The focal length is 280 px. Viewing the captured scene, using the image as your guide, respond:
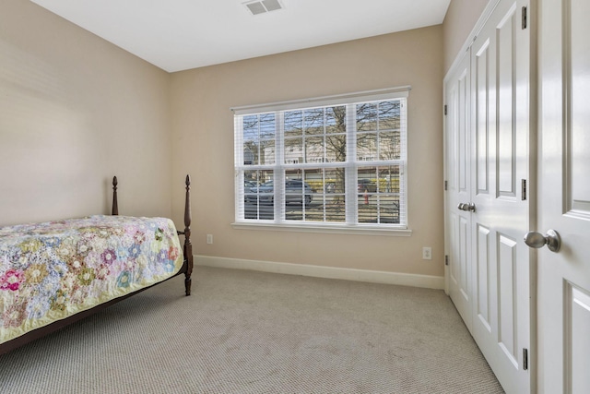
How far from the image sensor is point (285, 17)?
2.66 meters

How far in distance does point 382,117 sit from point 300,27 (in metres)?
1.23

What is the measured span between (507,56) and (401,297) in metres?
2.07

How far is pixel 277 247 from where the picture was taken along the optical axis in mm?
3461

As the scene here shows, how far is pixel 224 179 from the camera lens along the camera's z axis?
3682 mm

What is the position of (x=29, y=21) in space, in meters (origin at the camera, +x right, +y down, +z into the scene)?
(-2.22, -1.46, 2.38)

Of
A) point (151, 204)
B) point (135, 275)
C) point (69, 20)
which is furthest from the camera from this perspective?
point (151, 204)

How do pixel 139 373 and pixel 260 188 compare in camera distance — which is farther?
pixel 260 188

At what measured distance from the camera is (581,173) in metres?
0.83

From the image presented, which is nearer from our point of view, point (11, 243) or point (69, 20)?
point (11, 243)

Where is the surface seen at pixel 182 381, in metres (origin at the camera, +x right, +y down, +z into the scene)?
(-0.61, 1.00, 1.54)

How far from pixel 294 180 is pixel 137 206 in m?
1.91

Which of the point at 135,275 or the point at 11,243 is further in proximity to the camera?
the point at 135,275

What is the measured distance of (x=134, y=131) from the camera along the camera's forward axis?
11.1 feet

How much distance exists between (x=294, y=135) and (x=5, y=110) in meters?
2.55

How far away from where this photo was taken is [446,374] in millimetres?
1598

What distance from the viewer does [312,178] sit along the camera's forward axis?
332 centimetres

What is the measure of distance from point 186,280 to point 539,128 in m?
2.79

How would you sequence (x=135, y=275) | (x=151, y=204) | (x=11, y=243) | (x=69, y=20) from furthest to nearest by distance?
(x=151, y=204), (x=69, y=20), (x=135, y=275), (x=11, y=243)

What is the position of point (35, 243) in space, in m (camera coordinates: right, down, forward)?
(-1.50, 0.27, 1.64)

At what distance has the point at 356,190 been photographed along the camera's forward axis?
10.3 feet

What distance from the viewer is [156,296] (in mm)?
2766

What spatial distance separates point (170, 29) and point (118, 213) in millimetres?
2004
